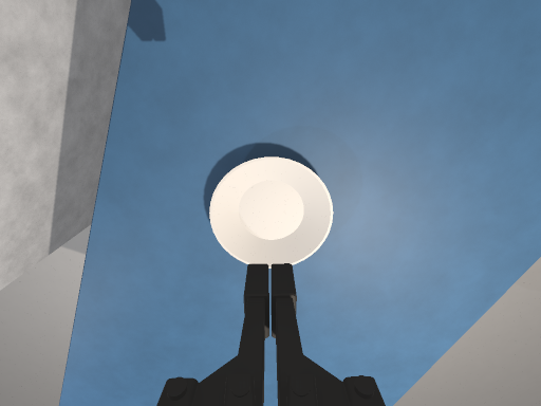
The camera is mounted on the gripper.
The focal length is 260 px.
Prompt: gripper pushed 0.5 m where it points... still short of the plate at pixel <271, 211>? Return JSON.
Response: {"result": false}

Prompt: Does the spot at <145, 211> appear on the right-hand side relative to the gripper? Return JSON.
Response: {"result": false}

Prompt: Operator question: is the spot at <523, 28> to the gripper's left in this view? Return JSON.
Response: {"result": false}

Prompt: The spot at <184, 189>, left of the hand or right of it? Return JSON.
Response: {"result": "left"}

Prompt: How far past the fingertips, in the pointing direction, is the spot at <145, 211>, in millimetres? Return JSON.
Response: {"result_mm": 214}

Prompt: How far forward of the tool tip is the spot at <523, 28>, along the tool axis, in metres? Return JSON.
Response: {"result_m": 0.205}

